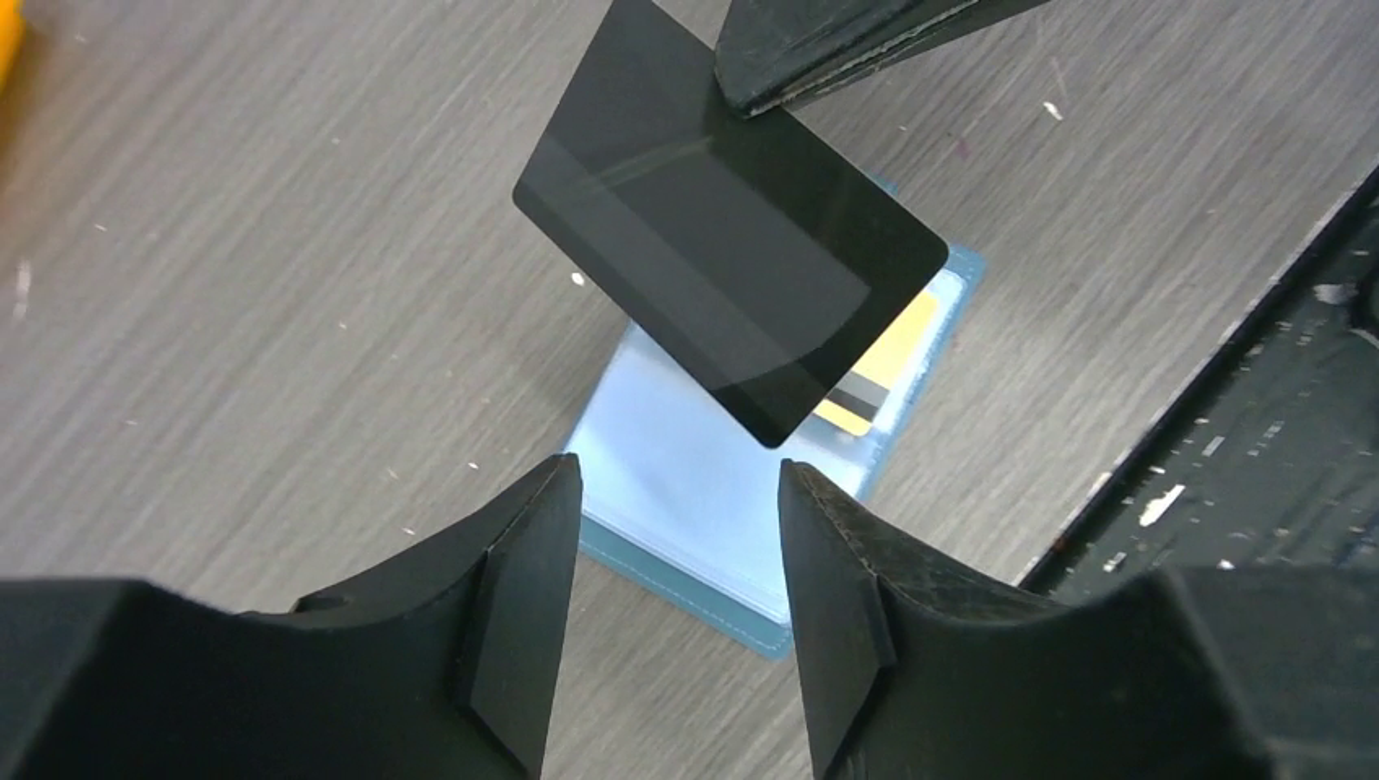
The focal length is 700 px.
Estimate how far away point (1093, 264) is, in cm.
24.9
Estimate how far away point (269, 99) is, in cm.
29.2
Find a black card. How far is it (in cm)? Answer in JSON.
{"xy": [758, 255], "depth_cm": 13.6}
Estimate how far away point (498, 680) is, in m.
0.09
